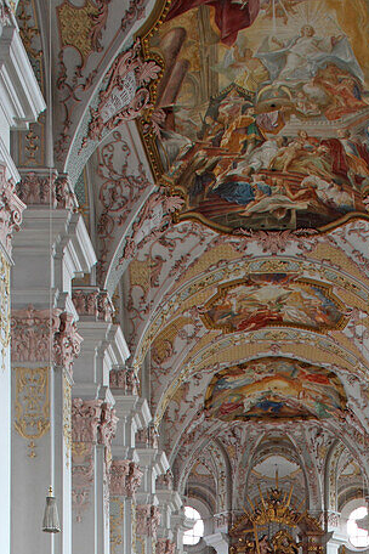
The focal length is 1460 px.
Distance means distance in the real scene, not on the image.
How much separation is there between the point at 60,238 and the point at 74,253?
0.91 m

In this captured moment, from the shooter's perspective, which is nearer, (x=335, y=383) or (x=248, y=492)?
(x=335, y=383)

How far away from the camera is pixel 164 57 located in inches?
794

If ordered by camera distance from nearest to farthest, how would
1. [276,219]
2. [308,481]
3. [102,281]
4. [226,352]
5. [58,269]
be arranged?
[58,269] → [102,281] → [276,219] → [226,352] → [308,481]

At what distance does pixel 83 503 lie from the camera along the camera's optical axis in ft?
71.1

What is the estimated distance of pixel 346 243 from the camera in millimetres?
27633

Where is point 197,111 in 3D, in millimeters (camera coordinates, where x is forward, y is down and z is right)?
(22214, -2496, 198)

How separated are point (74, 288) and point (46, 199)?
4.66 metres

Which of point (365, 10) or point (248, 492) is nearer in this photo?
point (365, 10)

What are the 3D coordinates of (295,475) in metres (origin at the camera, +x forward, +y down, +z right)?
(52.60, 7.20, 4.02)

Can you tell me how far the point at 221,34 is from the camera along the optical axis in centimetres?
2030

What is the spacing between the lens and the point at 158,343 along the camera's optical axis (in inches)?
1306

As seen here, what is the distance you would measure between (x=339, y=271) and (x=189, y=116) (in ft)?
25.5

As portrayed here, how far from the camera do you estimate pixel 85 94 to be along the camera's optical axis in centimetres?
1813

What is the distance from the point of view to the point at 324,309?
1308 inches

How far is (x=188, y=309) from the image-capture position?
31995 mm

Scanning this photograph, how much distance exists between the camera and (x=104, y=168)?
22870 mm

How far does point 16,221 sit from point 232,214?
12832 mm

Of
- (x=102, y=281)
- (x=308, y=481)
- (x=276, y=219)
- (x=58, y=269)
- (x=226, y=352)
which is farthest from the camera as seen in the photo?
(x=308, y=481)

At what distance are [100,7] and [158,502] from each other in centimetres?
2206

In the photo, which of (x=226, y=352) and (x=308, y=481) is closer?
(x=226, y=352)

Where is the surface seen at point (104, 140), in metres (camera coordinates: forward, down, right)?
(21.28, -1.96, -1.14)

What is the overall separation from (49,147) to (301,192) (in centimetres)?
855
